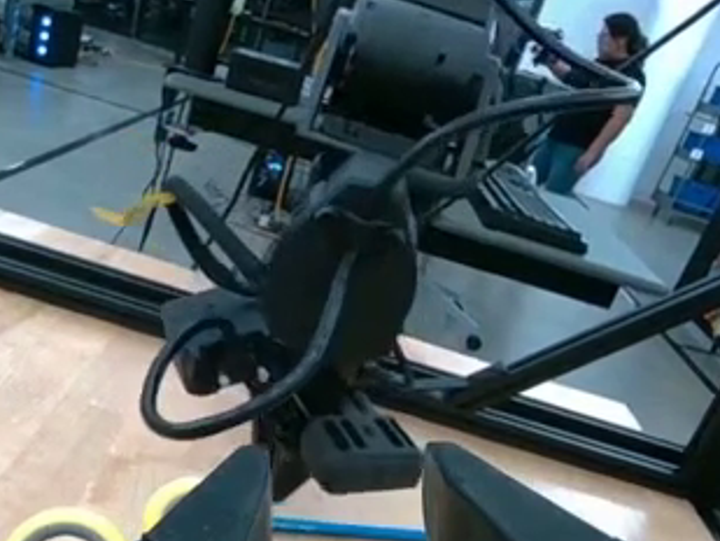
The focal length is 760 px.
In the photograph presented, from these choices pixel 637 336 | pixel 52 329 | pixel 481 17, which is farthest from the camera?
pixel 637 336

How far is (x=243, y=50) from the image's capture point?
110.9 centimetres

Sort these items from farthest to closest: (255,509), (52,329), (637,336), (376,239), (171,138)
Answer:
(171,138) → (637,336) → (52,329) → (376,239) → (255,509)

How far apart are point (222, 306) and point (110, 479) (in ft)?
0.508

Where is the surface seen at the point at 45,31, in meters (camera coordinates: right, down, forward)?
(-2.142, -1.620, 5.046)

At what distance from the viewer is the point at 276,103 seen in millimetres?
1099

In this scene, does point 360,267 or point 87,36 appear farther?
point 87,36

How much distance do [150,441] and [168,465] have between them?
27 millimetres

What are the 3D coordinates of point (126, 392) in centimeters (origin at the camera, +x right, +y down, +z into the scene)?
(-17.2, 9.0, 53.5)

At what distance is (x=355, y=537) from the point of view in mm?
466

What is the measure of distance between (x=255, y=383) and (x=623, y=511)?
382 mm

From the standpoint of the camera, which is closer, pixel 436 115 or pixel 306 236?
pixel 306 236

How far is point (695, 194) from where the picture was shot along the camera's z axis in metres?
5.025

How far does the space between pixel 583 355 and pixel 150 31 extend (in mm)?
5185

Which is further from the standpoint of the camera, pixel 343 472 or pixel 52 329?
pixel 52 329

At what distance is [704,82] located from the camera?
492.5cm

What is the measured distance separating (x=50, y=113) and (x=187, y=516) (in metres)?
5.168

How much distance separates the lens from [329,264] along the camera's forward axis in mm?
302

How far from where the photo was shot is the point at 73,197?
11.352ft

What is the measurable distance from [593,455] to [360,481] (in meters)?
0.390

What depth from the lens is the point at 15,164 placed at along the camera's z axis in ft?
11.894

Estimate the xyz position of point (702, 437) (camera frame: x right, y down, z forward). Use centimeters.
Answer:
(29.1, 14.4, 66.9)

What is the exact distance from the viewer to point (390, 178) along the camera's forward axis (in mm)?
295
